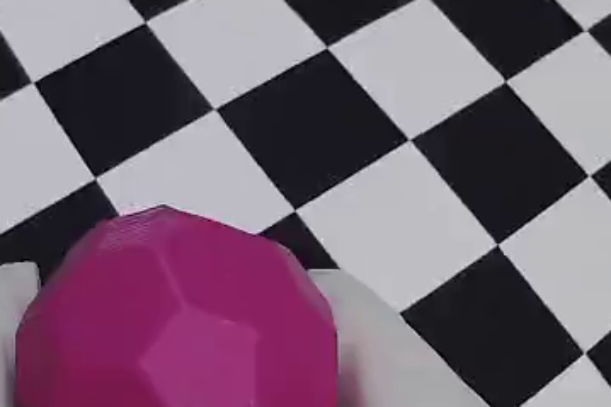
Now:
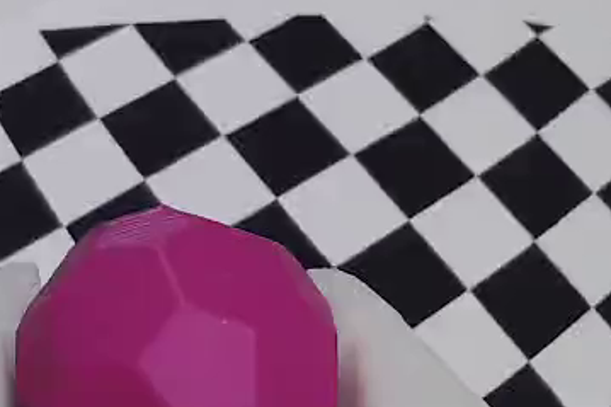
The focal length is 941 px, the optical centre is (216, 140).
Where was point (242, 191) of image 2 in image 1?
[278, 39]
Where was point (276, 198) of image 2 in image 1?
[325, 48]
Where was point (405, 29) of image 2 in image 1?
out of view
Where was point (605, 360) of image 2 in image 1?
out of view
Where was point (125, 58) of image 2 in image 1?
out of view
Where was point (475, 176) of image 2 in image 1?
[583, 31]
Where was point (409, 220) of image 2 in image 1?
[504, 83]
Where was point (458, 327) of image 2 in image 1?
[577, 229]
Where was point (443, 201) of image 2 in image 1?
[546, 61]
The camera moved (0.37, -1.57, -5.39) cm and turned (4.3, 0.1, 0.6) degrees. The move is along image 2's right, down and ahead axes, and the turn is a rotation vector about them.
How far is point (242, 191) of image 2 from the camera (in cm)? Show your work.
Match in image 1: (278, 39)
Lens distortion: small
Without the rotation = (278, 39) rotated by (-4.3, -0.1, -0.6) degrees = (275, 109)
Shift in y = 109 - 191 = -82 px
Pixels from centre = 109 - 140 = -31 px
Depth = (focal length × move down - pixels from centre × move ahead) / shift = (941 × (-1.57) - (-31) × (-5.39)) / (-82) = (-1477.37 - 167.09) / (-82) = -1644.46 / (-82) = 20.1 cm
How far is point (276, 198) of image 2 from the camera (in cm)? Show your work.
Match in image 1: (325, 48)
Lens distortion: small
Without the rotation = (325, 48) rotated by (-4.3, -0.1, -0.6) degrees = (322, 118)
Shift in y = 118 - 198 = -80 px
Pixels from centre = 118 - 140 = -22 px
Depth = (focal length × move down - pixels from centre × move ahead) / shift = (941 × (-1.57) - (-22) × (-5.39)) / (-80) = (-1477.37 - 118.58) / (-80) = -1595.95 / (-80) = 19.9 cm
